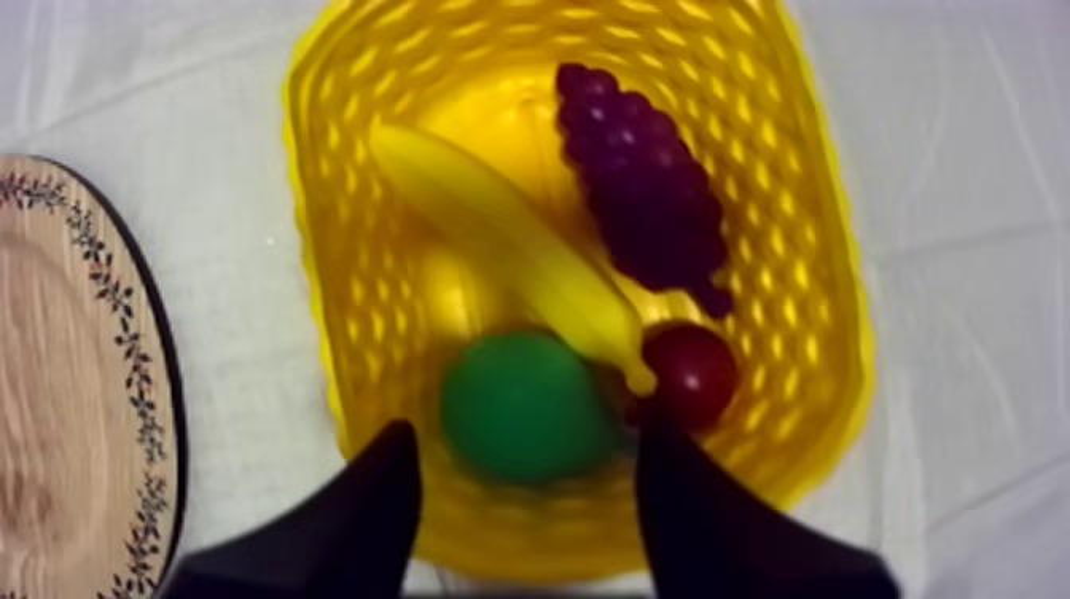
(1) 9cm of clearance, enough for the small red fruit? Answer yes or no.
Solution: yes
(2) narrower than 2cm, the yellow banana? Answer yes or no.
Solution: no
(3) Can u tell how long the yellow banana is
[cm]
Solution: 13.9
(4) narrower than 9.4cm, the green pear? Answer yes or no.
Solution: yes
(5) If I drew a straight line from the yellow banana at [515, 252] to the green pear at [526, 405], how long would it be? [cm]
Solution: 6.4
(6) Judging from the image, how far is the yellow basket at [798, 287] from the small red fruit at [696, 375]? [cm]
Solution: 5.5
